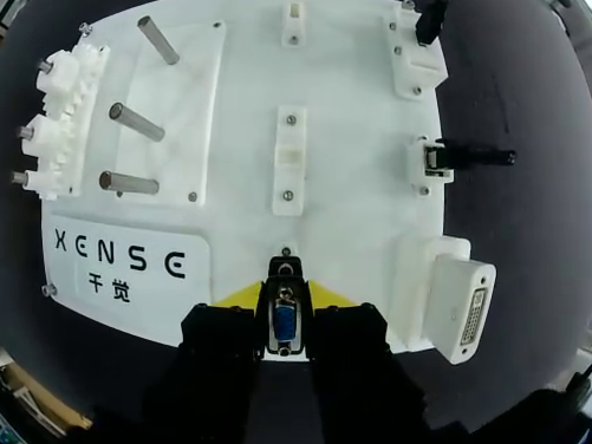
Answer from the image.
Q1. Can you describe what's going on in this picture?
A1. A gripper with dark fingers is holding a connector with a blue face over a white board. The board carries metal pegs, white toothed parts and several connectors, some with plugs in them. It sits on a dark round surface.

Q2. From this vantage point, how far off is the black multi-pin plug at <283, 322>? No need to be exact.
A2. around 0.09 m

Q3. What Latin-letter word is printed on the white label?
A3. XENSE

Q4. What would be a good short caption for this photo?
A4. Gripper holding a connector over a white test board

